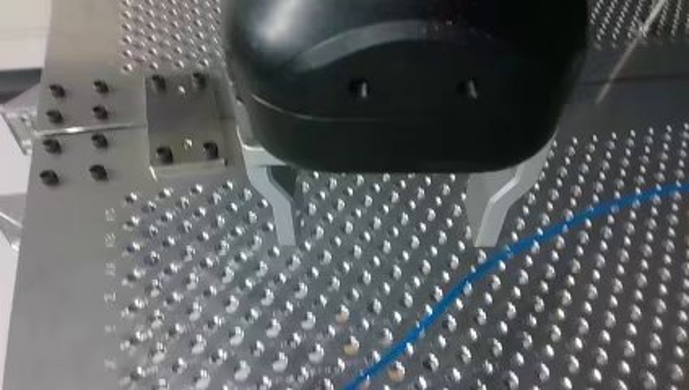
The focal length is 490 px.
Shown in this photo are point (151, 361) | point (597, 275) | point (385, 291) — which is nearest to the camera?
point (151, 361)

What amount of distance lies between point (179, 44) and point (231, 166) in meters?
0.152

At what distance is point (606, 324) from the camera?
0.306 metres

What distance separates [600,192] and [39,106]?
0.419m

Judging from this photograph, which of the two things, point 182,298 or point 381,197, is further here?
point 381,197

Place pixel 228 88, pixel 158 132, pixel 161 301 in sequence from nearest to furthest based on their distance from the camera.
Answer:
1. pixel 161 301
2. pixel 158 132
3. pixel 228 88

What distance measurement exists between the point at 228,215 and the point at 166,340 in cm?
8.9

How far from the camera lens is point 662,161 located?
15.92 inches

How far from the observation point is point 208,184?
334mm

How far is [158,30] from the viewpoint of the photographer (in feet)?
1.435

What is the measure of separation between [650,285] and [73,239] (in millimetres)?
364

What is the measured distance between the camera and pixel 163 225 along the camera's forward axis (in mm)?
309

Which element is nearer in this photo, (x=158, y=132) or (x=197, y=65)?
(x=158, y=132)

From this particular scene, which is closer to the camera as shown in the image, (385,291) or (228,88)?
(385,291)

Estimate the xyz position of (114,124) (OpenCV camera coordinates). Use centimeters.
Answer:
(-17.0, -6.2, 35.8)

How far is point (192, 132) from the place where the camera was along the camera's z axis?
0.356 m

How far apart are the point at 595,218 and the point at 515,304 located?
105mm

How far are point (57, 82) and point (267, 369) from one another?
28.2cm

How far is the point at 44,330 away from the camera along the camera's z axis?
25.9 centimetres

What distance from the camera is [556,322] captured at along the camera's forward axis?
299mm

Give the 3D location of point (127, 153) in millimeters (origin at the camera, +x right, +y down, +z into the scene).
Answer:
(-154, -39, 343)

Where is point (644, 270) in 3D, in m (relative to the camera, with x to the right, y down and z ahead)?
(0.197, 0.040, 0.331)

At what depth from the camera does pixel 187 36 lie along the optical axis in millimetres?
437
